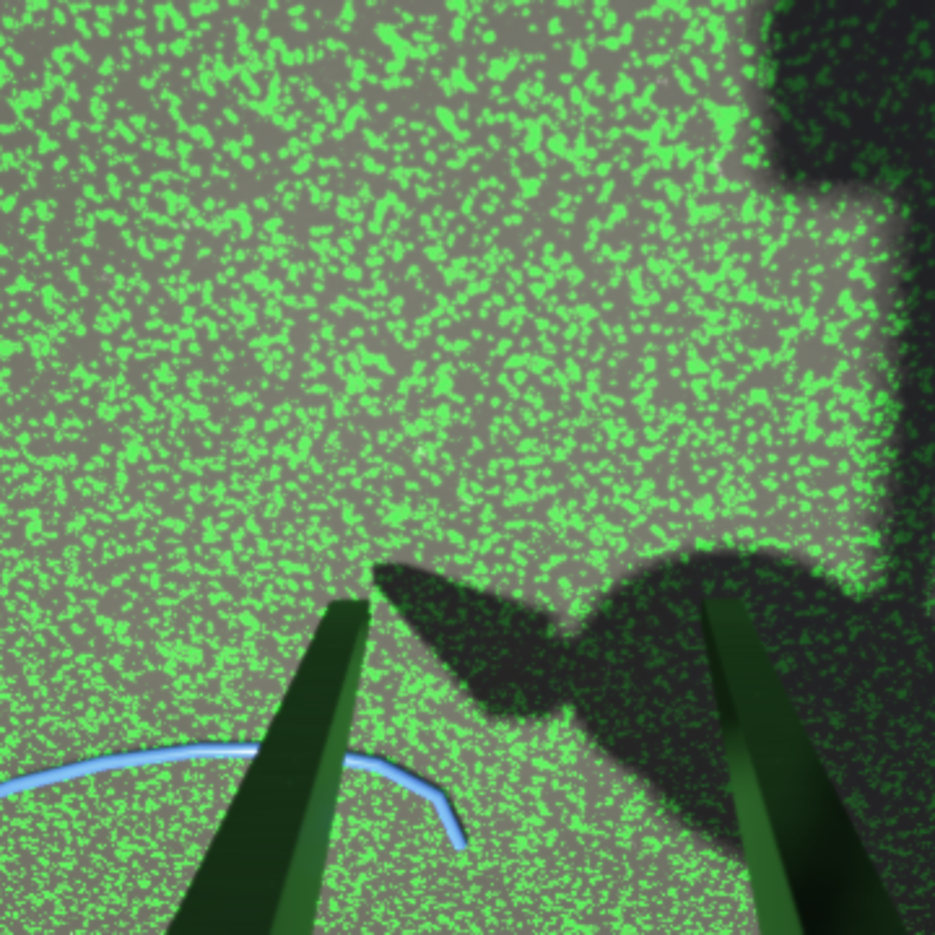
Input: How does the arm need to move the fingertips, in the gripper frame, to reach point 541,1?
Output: 0.1 cm right, 10.0 cm up and 1.6 cm forward in the gripper frame.
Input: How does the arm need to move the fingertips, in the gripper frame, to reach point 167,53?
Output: 5.7 cm left, 9.3 cm up and 1.8 cm forward in the gripper frame.
